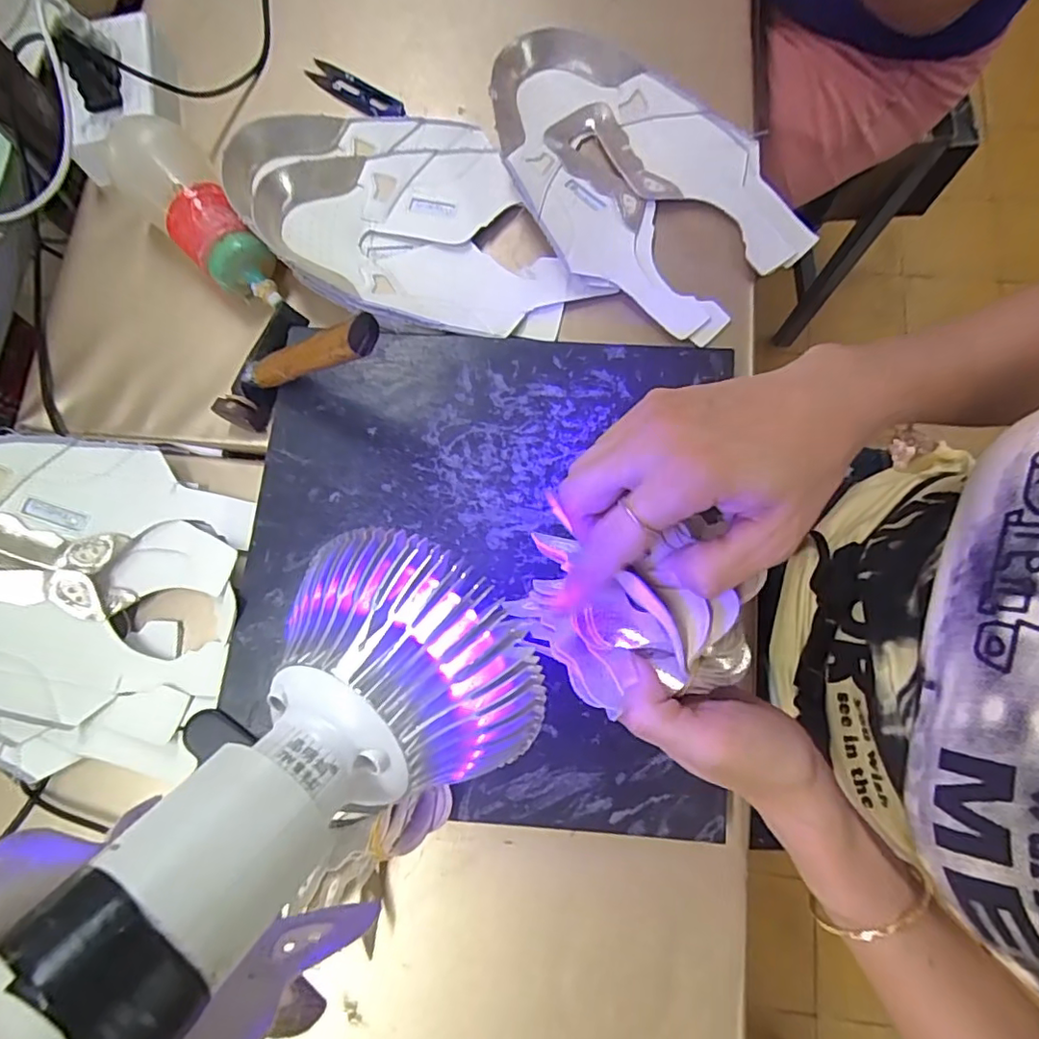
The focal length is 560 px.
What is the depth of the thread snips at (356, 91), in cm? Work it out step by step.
Edge pixels: (314, 65), (406, 116)
True size: about 8.6 cm
Size in the image = sqrt((406 - 314)^2 + (116 - 65)^2) = 105 px
Depth = focal length * true size / size in the image = 560 * 8.6 / 105 = 45.9 cm
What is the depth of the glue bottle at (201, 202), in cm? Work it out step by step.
Edge pixels: (111, 127), (282, 299)
True size: about 17.9 cm
Size in the image = sqrt((282 - 111)^2 + (299 - 127)^2) = 243 px
Depth = focal length * true size / size in the image = 560 * 17.9 / 243 = 41.3 cm
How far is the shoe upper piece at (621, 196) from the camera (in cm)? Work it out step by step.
Edge pixels: (496, 58), (795, 263)
True size: about 27.0 cm
Size in the image = sqrt((795 - 496)^2 + (263 - 58)^2) = 363 px
Depth = focal length * true size / size in the image = 560 * 27.0 / 363 = 41.7 cm
